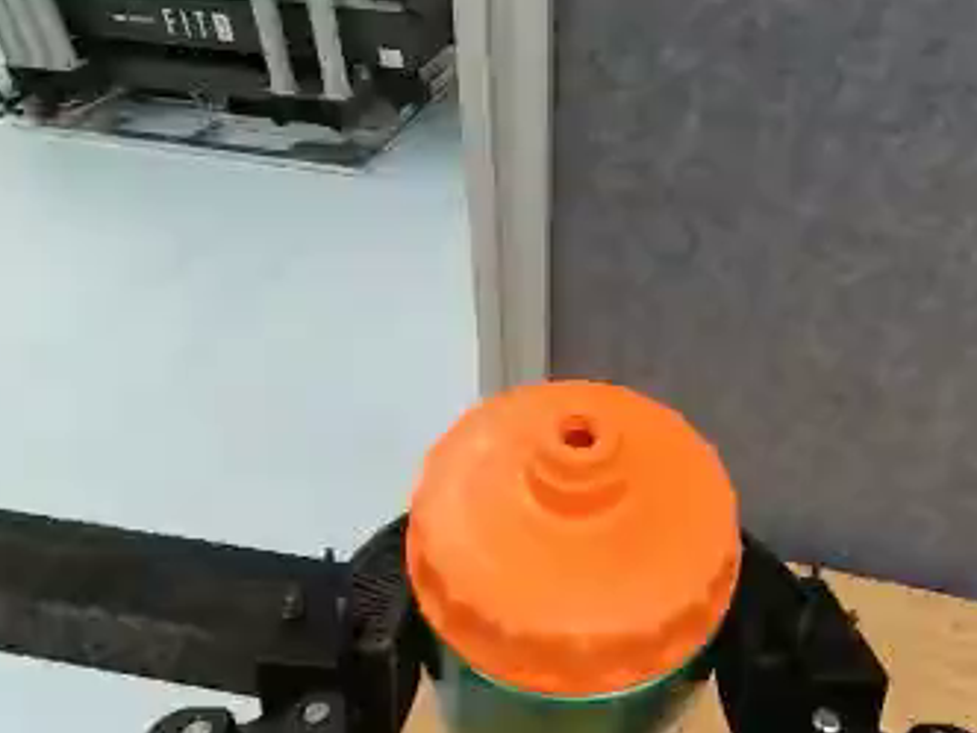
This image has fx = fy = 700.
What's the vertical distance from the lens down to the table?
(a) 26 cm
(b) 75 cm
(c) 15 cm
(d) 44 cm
d
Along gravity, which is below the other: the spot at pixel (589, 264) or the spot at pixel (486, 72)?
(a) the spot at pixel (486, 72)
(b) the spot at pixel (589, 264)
b
